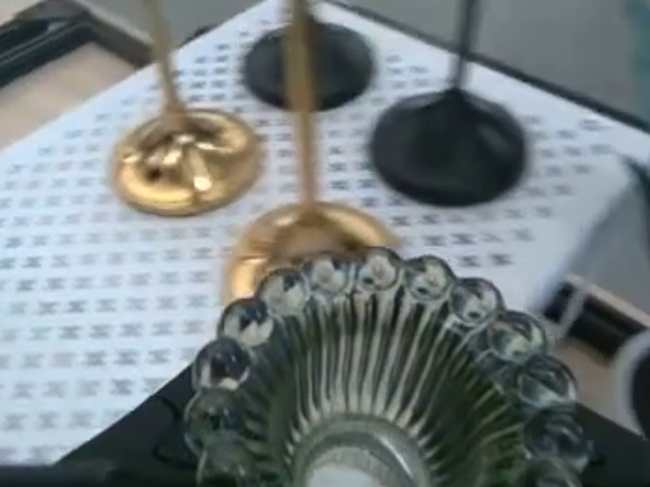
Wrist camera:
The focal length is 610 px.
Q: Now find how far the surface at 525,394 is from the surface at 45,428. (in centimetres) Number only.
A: 16.6
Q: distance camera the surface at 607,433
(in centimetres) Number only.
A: 6.7
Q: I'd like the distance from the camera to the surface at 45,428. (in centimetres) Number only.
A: 18.9
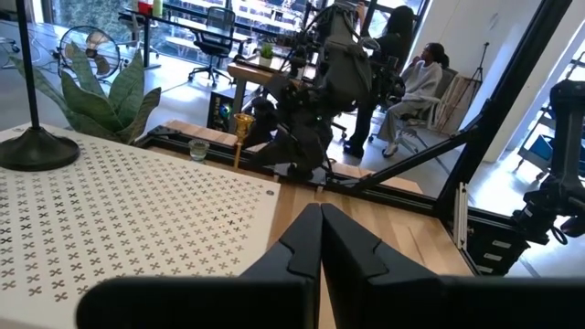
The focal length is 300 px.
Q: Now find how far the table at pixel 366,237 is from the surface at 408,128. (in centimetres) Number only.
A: 390.5
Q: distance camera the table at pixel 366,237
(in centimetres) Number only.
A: 7.7
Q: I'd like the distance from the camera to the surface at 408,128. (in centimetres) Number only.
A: 368.7
